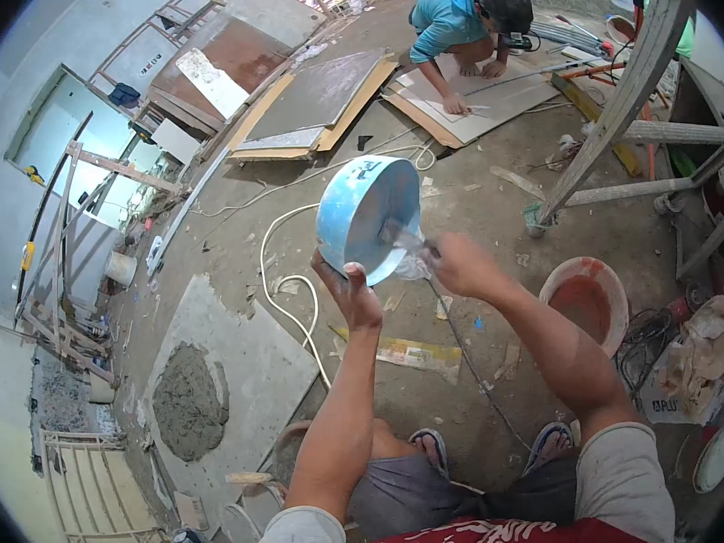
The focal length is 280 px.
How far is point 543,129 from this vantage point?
814 millimetres

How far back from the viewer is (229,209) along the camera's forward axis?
1.537m

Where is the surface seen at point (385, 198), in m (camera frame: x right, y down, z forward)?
(0.034, -0.109, 0.405)

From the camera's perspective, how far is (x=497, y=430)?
56.9 cm

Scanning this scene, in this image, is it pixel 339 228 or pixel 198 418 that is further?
pixel 198 418

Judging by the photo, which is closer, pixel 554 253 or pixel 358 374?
pixel 358 374

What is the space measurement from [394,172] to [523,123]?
880 millimetres

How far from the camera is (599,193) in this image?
1.445 ft

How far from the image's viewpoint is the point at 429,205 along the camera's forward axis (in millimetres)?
912

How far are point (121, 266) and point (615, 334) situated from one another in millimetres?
3339

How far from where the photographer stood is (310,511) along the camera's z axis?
213 mm

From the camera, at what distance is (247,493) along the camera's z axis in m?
0.648

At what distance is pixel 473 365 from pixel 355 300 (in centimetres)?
50.2

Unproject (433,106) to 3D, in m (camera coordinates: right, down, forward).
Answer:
(0.328, -0.755, 1.085)

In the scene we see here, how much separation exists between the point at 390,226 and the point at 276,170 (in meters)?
1.198

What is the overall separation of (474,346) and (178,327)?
1.475 metres

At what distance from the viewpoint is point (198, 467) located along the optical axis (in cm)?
93.1

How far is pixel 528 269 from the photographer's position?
68.8cm

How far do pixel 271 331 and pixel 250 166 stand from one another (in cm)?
112.2

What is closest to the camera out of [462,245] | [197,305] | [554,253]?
[462,245]

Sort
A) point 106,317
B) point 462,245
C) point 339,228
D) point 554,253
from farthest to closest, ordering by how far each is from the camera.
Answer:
point 106,317 → point 554,253 → point 462,245 → point 339,228

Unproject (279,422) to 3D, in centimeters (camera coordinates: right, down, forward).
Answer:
(-28.7, 52.6, 83.5)
